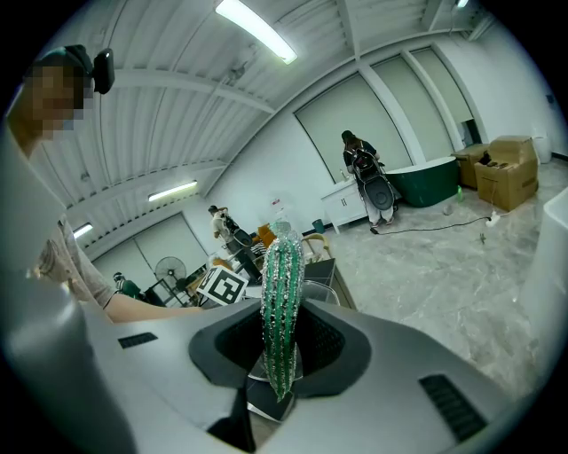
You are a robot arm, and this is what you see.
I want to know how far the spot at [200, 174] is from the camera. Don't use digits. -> eleven feet
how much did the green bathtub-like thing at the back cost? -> Can't tell from the photo.
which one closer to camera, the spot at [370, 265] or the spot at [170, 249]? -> the spot at [370, 265]
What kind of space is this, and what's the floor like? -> It's a large white indoor room with a ribbed ceiling, strip lights and a grey marble-patterned floor.
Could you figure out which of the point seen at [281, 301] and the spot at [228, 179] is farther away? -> the spot at [228, 179]
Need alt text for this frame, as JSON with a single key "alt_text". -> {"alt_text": "Fisheye view from a gripper holding a shiny green and silver object, with people working in a white room behind it"}
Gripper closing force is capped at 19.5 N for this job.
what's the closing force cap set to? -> 19.5 N
